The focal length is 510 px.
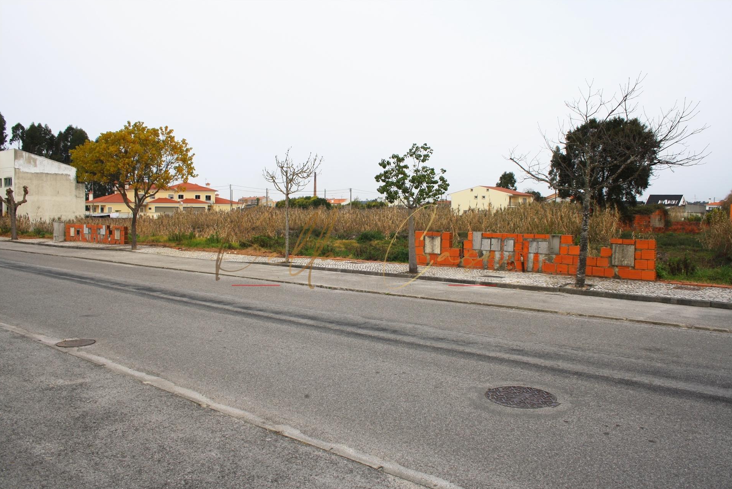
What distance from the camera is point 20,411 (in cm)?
461

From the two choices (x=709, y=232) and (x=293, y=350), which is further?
(x=709, y=232)

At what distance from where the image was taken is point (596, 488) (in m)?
3.33

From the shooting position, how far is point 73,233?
33.5m

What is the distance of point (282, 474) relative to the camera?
3.48 meters

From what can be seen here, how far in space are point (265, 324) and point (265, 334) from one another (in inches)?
30.1

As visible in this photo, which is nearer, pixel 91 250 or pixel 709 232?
pixel 709 232

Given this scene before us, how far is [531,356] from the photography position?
6.55 m

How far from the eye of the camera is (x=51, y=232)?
4159 centimetres

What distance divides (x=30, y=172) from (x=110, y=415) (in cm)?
5889

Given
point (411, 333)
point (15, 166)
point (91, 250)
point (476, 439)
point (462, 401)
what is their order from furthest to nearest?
point (15, 166)
point (91, 250)
point (411, 333)
point (462, 401)
point (476, 439)

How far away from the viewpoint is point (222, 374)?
5663 millimetres

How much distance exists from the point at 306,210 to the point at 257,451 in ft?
102

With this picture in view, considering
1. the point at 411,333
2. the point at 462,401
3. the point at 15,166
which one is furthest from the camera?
the point at 15,166

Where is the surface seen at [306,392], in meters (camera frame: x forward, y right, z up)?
(5.09, -0.59, -1.48)

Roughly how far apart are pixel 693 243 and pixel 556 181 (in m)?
10.7

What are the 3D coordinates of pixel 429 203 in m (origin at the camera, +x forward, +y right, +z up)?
(17.68, 2.19, 1.43)

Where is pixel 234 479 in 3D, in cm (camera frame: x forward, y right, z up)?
(342, -89, -158)

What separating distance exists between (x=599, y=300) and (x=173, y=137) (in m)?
22.8

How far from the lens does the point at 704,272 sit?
14021 millimetres

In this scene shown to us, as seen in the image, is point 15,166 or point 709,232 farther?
point 15,166

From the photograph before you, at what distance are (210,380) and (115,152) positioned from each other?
23.7 meters

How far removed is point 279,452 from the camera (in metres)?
3.81
